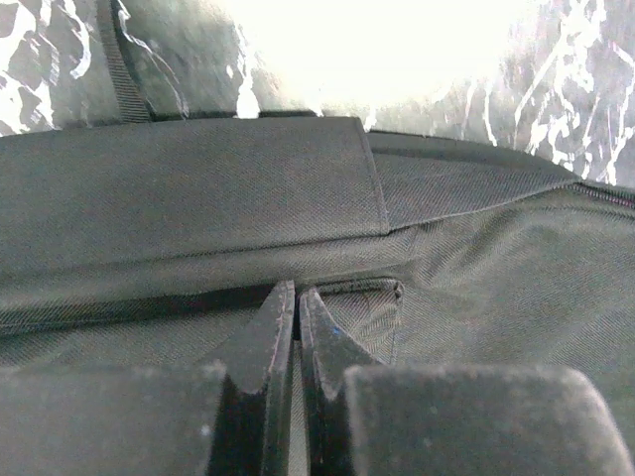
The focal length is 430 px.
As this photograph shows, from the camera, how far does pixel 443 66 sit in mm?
236

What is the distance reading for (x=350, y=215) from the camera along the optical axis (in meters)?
0.17

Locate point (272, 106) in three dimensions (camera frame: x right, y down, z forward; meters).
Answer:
(-0.024, -0.071, 0.230)

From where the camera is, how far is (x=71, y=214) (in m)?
0.16

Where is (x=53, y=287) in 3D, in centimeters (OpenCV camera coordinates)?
(-9.5, 1.8, 14.9)

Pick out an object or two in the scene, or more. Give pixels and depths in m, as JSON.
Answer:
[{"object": "bag", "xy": [168, 189], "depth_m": 0.168}]

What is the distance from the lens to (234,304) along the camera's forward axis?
16.4 centimetres

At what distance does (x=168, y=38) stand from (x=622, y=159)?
281 millimetres

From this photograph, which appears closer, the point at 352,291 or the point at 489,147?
the point at 352,291

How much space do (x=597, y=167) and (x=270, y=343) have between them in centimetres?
27.4

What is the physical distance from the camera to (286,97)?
9.04 inches

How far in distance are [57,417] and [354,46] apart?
22.8 cm

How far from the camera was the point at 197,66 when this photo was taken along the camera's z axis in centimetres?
21.6

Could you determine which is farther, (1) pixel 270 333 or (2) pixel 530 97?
(2) pixel 530 97

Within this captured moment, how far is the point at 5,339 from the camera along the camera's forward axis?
0.15 meters

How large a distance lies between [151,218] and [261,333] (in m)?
0.09

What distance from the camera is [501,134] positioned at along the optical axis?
0.26m

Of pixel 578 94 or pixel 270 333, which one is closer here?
pixel 270 333
